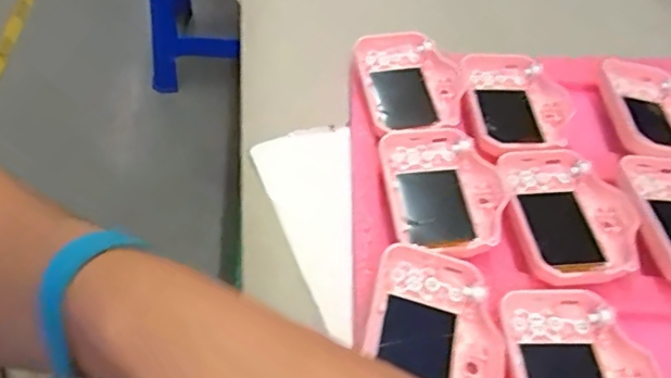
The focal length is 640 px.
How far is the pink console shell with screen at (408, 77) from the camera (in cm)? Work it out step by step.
Endpoints: (361, 84), (463, 84)
Real span ≈ 6.4 cm
Span in the image = 463 − 361 = 102 px
Distance from the camera = focal length × real span / span in the image = 640 × 6.4 / 102 = 40.2 cm
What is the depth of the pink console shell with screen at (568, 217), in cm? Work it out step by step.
Endpoints: (510, 217), (639, 217)
Real span ≈ 6.8 cm
Span in the image = 639 − 510 = 129 px
Distance from the camera = focal length × real span / span in the image = 640 × 6.8 / 129 = 33.7 cm
